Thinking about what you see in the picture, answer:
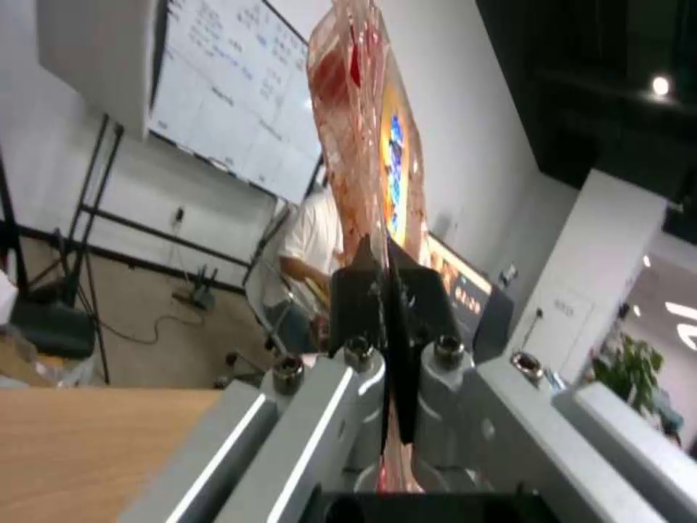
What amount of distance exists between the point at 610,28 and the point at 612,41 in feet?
0.539

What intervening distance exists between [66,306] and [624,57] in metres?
5.487

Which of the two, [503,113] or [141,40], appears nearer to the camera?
[141,40]

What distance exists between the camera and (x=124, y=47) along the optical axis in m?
1.221

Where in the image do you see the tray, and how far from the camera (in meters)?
(366, 131), 0.138 meters

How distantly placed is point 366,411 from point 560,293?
19.455ft

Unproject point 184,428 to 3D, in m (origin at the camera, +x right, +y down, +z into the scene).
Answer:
(-0.283, 0.215, 0.607)

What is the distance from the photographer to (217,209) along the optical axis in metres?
2.946

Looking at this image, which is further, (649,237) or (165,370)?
(649,237)

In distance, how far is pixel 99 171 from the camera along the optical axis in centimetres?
226.3

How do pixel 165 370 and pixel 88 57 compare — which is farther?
pixel 165 370

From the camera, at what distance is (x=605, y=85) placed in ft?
13.971

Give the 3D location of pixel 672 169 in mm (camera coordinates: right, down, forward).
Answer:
(4359, -941, 4678)

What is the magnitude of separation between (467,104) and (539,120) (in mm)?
1817

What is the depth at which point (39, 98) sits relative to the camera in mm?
2003

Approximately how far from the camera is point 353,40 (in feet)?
0.458

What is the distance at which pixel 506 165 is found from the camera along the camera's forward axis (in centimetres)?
529.5

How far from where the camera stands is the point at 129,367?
76.38 inches
